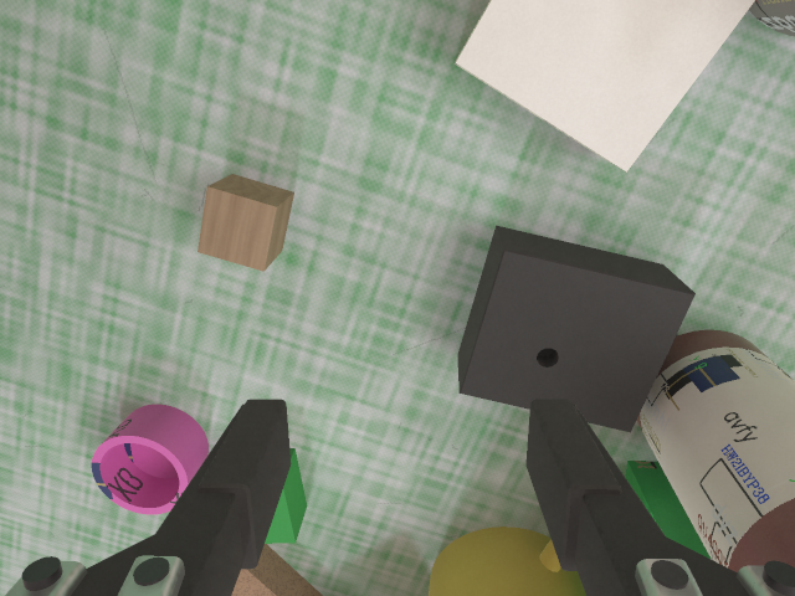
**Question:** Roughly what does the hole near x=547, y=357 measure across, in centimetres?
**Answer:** 0.8

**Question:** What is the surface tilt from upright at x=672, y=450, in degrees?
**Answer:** 0

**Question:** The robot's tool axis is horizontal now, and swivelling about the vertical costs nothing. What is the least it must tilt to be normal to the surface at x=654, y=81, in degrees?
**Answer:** 90

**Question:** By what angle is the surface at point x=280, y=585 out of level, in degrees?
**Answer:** 90

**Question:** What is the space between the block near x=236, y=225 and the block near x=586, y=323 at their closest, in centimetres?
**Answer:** 7.7

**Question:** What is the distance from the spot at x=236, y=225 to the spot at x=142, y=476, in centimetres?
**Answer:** 14.2

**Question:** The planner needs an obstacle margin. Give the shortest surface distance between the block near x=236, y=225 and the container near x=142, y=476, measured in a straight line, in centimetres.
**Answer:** 8.8

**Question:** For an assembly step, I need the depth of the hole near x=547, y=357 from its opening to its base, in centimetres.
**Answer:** 0.8

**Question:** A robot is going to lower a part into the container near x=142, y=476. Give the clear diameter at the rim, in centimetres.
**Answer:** 3.5

